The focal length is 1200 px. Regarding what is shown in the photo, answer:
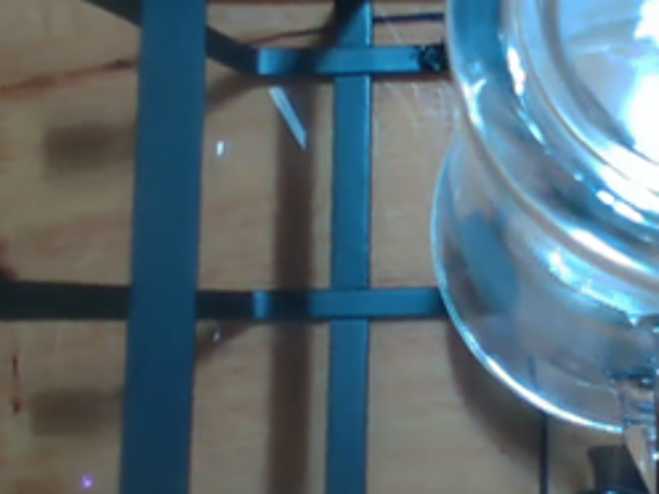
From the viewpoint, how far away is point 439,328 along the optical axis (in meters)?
0.369

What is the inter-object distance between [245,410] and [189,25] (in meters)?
0.185

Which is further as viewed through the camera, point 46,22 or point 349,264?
point 46,22

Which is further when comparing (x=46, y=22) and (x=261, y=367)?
(x=46, y=22)

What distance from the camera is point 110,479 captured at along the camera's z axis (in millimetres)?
387

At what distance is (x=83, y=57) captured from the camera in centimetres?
40.1

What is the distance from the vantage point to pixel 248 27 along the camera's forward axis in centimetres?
39.1

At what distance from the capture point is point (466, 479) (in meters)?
0.363

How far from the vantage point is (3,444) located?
396 millimetres

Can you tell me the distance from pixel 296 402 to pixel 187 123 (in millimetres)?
176

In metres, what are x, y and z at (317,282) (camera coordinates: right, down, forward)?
(-0.004, 0.011, 0.378)

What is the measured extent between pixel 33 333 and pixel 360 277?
4.18 inches

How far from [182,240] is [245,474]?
0.584 feet

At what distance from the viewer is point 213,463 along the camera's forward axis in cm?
37.9

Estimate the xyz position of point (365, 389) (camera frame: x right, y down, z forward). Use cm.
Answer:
(1.1, 4.3, 37.0)

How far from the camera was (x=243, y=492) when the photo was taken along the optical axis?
0.377 meters

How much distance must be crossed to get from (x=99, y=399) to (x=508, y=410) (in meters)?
0.128

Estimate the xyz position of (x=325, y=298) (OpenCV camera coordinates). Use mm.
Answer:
(-1, 16, 373)

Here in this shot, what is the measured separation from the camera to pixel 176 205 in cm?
21.4

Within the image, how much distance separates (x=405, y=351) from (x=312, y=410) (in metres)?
0.034
